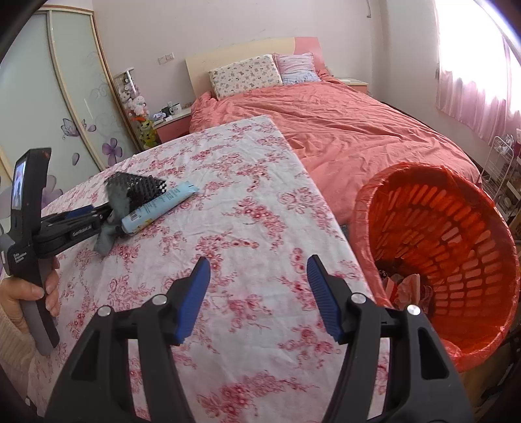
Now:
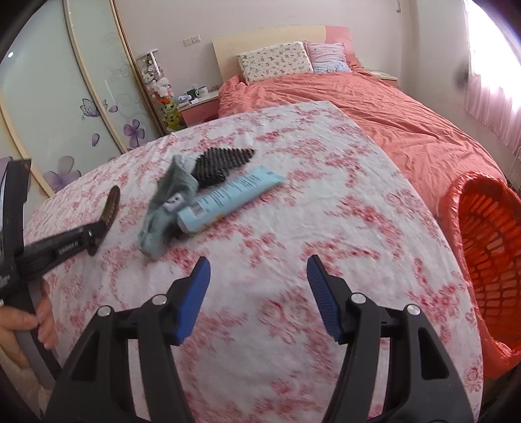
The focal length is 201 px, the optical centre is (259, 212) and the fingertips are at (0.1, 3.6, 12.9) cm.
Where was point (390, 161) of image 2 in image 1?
[299, 164]
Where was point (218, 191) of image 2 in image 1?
[149, 202]
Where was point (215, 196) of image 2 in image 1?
[146, 206]
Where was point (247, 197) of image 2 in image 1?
[169, 206]
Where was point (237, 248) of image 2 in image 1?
[157, 243]
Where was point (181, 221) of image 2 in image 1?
[123, 225]
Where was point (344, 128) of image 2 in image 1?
[266, 140]
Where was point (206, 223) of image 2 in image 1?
[139, 225]
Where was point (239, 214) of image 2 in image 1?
[164, 218]
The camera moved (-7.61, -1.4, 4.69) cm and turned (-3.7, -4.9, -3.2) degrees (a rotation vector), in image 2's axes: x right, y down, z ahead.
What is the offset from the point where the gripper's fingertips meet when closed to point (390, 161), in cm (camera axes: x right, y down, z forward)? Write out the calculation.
In image 1: (299, 164)
Lens distortion: too large to triangulate
Depth ≈ 19.0 cm
Right of the camera ≈ 15.2 cm
Down from the camera ≈ -5.9 cm
From the fingertips = (right, down, depth) - fingertips = (15.2, -5.9, 19.0) - (0.1, 3.6, 12.9) = (15.1, -9.5, 6.1) cm
Between the fingers? no
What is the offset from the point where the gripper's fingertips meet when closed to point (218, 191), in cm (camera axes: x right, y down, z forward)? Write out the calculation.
In image 1: (149, 202)
Lens distortion: too large to triangulate
Depth ≈ 18.1 cm
Right of the camera = (x - centre x) * depth / focal length = (218 - 259) * 18.1 / 201 = -3.7 cm
Down from the camera = (y - centre y) * depth / focal length = (191 - 212) * 18.1 / 201 = -1.9 cm
From the fingertips = (right, down, depth) - fingertips = (-3.7, -1.9, 18.1) - (0.1, 3.6, 12.9) = (-3.8, -5.5, 5.2) cm
Between the fingers? no
